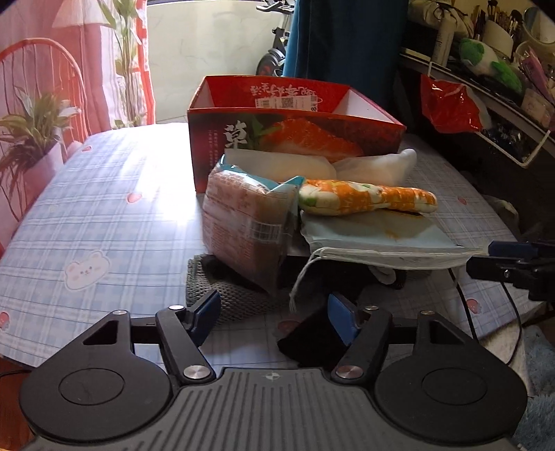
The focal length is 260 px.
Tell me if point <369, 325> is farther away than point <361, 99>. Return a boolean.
False

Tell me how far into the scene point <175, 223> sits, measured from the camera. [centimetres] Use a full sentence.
In this image, the depth of point <175, 223> is roughly 31.7 centimeters.

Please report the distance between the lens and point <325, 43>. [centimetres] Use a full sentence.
Point <325, 43> sits 48.1 centimeters from the camera.

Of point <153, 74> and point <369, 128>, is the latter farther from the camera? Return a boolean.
False

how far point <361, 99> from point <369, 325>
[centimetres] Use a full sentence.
The distance separating point <361, 99> and point <369, 325> is roughly 47.9 centimeters.

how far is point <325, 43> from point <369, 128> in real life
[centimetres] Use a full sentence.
The 3D distance between point <369, 128> and point <325, 43> comes to 35.3 centimeters.

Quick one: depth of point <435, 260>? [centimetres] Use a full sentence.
The depth of point <435, 260> is 18.8 centimeters.

